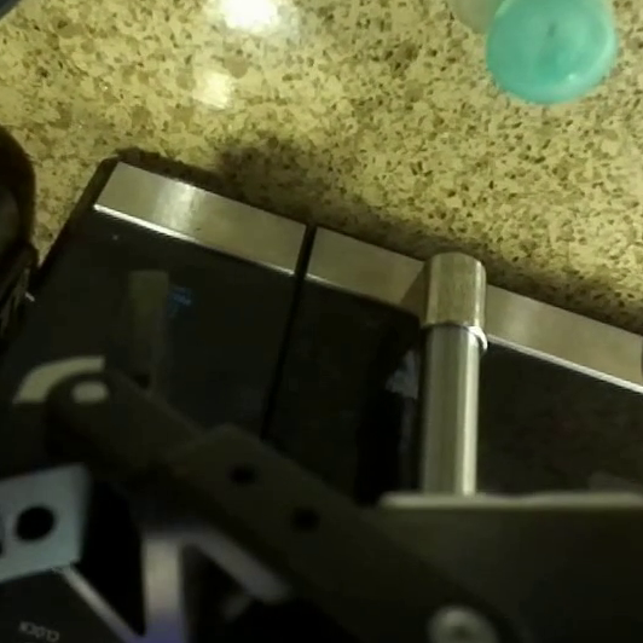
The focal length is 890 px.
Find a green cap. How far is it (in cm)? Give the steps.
Position in the image: (552, 42)
Endpoints: (486, 38), (617, 38)
Size in pixels = 617 - 486 = 131 px
Actual size ≈ 2.3 cm
Distance = focal length × actual size / size in pixels = 890 × 2.3 / 131 = 15.6 cm
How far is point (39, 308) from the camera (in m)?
0.262
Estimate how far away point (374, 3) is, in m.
0.283
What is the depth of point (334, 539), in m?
0.082
